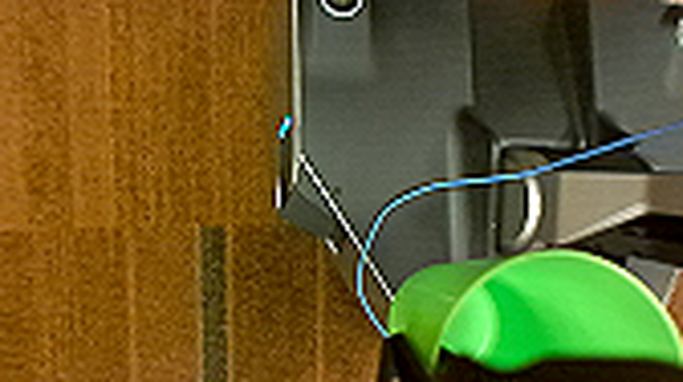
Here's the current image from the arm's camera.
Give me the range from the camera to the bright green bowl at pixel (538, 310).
16.9 centimeters
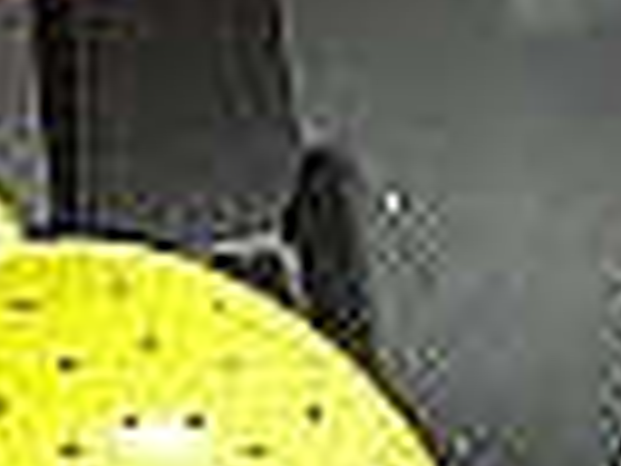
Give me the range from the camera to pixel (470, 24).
44.8 centimeters
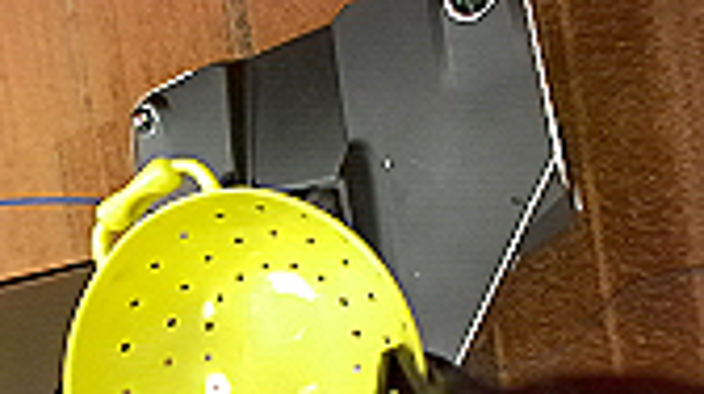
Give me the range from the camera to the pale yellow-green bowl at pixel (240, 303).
14.6 centimeters
